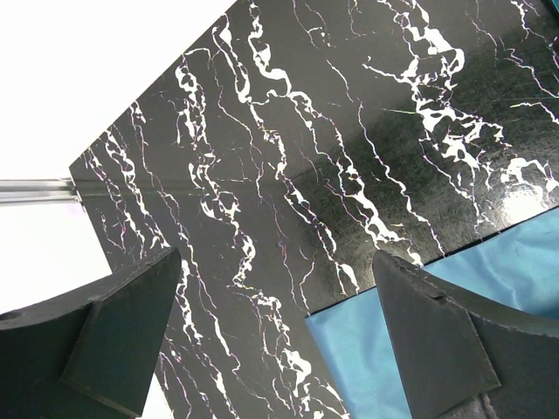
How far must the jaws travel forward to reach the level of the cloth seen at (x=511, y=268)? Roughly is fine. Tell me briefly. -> Around 7 centimetres to go.
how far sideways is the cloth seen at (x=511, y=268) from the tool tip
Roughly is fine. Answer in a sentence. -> It's 20 centimetres to the right.
